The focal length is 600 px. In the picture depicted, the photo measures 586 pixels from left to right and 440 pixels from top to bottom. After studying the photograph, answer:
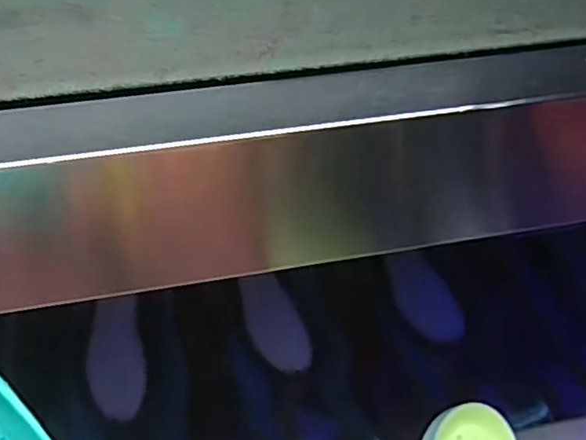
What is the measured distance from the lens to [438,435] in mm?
584

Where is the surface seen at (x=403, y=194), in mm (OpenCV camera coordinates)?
(130, -32, 746)

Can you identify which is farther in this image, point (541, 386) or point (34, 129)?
point (541, 386)

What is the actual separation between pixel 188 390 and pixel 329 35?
46.9cm

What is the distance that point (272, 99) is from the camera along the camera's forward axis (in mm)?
280

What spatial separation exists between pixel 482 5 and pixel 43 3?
27.1 cm

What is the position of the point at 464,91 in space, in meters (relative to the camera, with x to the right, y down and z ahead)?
(0.081, -0.062, 0.296)

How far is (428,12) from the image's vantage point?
0.367 m

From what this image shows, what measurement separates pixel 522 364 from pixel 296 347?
0.263 metres

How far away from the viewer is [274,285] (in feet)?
2.404

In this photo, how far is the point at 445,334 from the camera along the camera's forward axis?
29.89 inches

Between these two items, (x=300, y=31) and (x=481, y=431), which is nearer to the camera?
(x=300, y=31)

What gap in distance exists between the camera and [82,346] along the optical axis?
0.663m

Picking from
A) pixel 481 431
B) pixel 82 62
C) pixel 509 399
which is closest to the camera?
pixel 82 62

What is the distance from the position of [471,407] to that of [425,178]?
298 mm

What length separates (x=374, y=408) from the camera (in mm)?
747

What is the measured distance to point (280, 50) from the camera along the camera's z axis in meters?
0.324

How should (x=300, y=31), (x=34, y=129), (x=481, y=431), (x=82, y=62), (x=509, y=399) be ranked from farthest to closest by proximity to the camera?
(x=509, y=399) > (x=481, y=431) > (x=300, y=31) > (x=82, y=62) > (x=34, y=129)

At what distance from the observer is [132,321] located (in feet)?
2.267

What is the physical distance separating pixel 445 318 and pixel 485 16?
468 millimetres

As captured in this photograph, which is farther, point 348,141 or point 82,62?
point 348,141

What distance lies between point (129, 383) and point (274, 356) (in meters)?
0.171

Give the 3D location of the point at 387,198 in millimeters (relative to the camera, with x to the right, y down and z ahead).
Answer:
(109, -27, 736)
